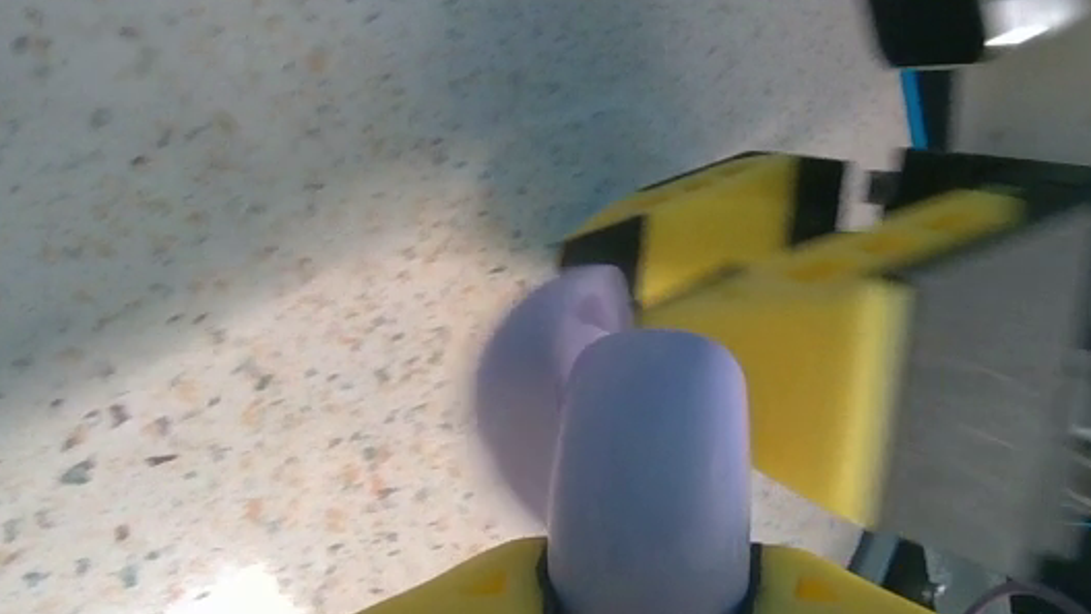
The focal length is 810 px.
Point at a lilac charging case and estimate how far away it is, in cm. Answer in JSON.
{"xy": [647, 488], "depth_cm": 7.3}
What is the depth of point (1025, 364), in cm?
11.5
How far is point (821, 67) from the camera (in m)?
0.388
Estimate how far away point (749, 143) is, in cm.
31.6
